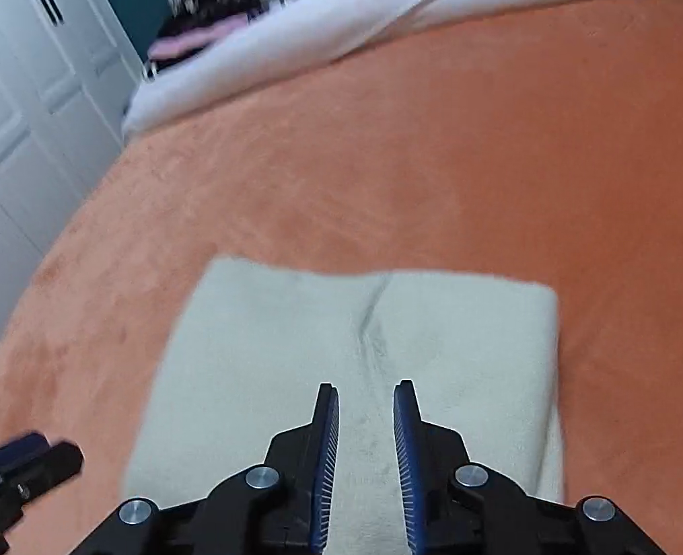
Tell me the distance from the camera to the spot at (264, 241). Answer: ~0.44 m
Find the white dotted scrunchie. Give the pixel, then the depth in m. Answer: no white dotted scrunchie visible
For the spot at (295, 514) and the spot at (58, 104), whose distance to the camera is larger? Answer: the spot at (58, 104)
